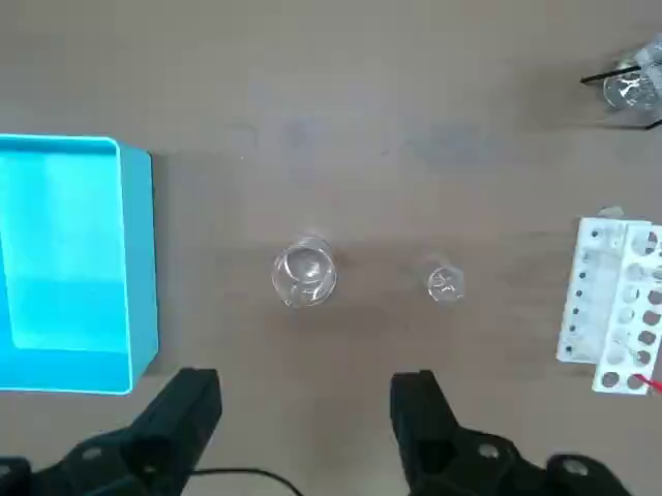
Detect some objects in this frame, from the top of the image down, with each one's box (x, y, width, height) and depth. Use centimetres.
clear glass flask: [603, 59, 57, 52], 53.4 cm
blue plastic bin: [0, 134, 158, 261], 59.7 cm
clear glass flask: [272, 235, 65, 73], 58.6 cm
clear glass flask: [421, 257, 43, 46], 58.9 cm

